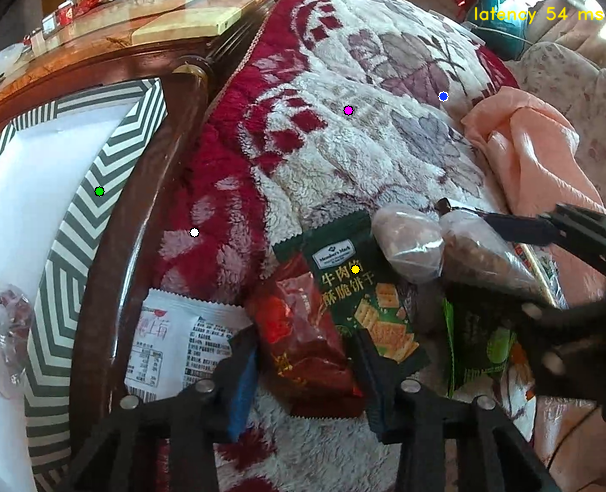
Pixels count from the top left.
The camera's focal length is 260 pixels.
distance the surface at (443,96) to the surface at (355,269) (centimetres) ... 37.0
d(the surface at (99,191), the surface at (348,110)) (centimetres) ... 21.6
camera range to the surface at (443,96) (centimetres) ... 31.8
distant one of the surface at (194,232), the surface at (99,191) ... surface at (194,232)
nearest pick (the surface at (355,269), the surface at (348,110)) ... surface at (355,269)
